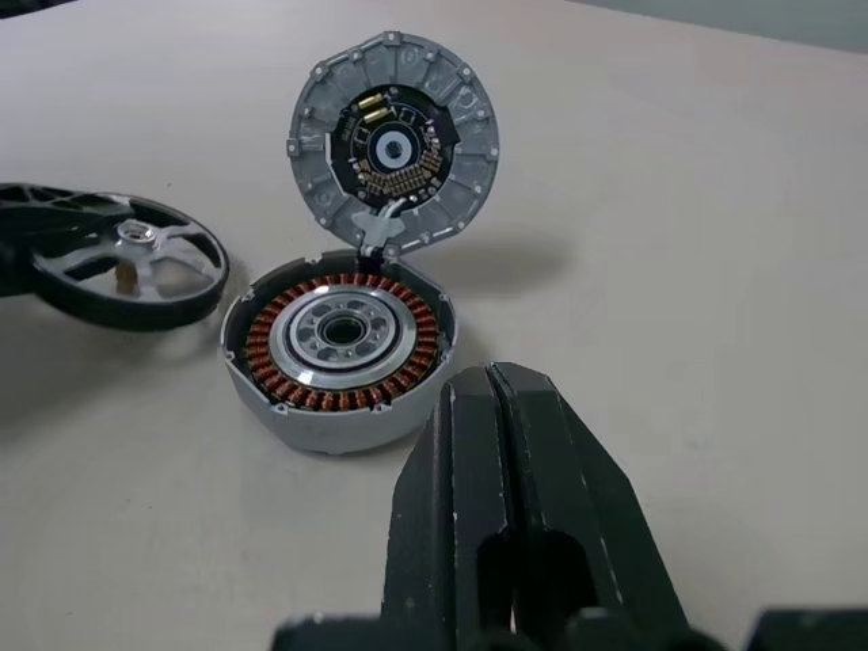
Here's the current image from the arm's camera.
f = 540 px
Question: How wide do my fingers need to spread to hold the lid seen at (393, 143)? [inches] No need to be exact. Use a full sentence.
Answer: To grasp the lid seen at (393, 143), the gripper must open about 4 inches.

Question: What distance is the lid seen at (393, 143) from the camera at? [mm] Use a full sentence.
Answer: The lid seen at (393, 143) sits 231 millimetres from the camera.

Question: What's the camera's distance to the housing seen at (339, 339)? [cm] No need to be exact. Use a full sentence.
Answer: The distance from the camera to the housing seen at (339, 339) is 21 centimetres.

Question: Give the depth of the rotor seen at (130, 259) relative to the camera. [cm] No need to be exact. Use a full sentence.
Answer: The depth of the rotor seen at (130, 259) is 23 centimetres.

